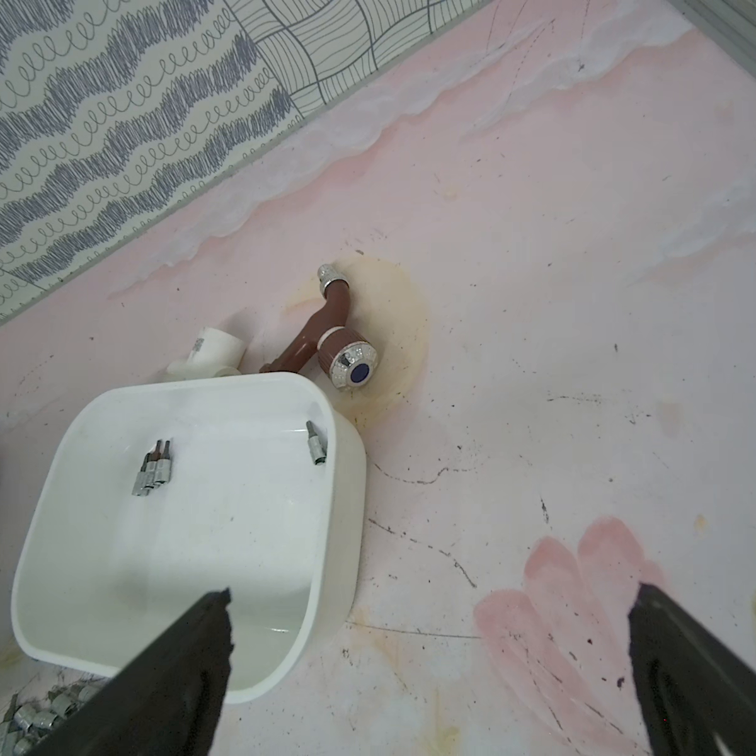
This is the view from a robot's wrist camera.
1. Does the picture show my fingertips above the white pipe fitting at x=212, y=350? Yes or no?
no
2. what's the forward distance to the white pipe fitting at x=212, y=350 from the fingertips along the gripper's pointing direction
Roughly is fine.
roughly 25 centimetres
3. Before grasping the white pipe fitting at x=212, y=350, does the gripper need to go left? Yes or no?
yes
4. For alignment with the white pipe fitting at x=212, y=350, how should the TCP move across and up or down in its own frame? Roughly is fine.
left: 18 centimetres, down: 5 centimetres
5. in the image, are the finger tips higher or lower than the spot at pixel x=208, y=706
higher
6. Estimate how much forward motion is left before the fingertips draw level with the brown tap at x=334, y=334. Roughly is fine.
roughly 22 centimetres
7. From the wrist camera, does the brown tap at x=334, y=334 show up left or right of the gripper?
left
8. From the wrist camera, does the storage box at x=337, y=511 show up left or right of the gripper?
left
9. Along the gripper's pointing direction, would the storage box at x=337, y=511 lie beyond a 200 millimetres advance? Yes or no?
no
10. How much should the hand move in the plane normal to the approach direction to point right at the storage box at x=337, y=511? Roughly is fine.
left: 5 centimetres, down: 8 centimetres
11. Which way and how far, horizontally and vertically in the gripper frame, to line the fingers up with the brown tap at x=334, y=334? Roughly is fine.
left: 7 centimetres, down: 3 centimetres
